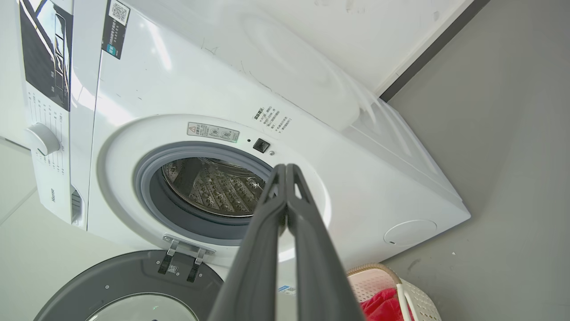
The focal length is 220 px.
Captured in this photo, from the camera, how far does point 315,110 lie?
331 mm

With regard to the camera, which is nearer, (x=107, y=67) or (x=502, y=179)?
(x=107, y=67)

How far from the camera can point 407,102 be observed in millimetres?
809

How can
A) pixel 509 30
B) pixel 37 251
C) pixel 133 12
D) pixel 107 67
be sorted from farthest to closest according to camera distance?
pixel 37 251 → pixel 509 30 → pixel 107 67 → pixel 133 12

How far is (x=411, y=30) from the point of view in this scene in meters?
0.741

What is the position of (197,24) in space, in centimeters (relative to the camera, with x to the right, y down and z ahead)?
(-11.6, -17.9, 29.4)

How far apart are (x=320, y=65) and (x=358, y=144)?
0.344 m

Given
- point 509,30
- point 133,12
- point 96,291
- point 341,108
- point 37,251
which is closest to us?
point 133,12

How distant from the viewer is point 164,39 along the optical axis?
252mm

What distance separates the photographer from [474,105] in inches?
22.68

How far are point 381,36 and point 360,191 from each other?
0.637 m

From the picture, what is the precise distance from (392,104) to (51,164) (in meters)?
1.029

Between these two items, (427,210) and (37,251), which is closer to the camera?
(427,210)

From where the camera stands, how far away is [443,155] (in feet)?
1.948

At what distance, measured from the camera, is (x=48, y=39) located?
26.4 centimetres

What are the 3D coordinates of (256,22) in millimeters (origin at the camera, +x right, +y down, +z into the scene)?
(-60, -304, 495)

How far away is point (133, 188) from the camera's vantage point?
1.502ft

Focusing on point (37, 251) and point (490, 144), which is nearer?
point (490, 144)

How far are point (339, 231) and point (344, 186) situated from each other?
0.147 m

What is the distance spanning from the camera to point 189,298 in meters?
0.548

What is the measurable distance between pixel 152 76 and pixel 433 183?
0.520 meters

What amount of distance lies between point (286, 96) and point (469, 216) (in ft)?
1.526

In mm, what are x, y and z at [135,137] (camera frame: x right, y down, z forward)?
(-246, -34, 365)
